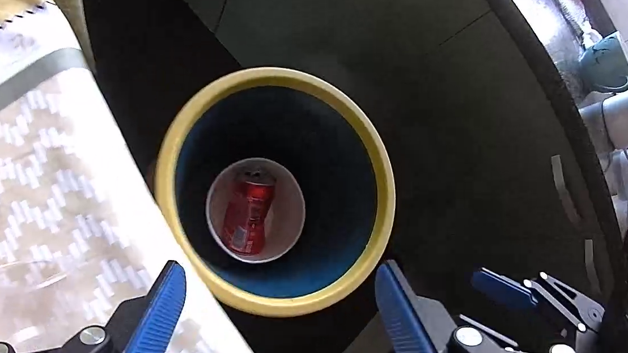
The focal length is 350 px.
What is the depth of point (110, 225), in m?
0.21
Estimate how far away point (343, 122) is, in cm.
36.2
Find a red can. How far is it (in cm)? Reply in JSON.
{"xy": [253, 189], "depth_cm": 43.5}
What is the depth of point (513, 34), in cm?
35.3
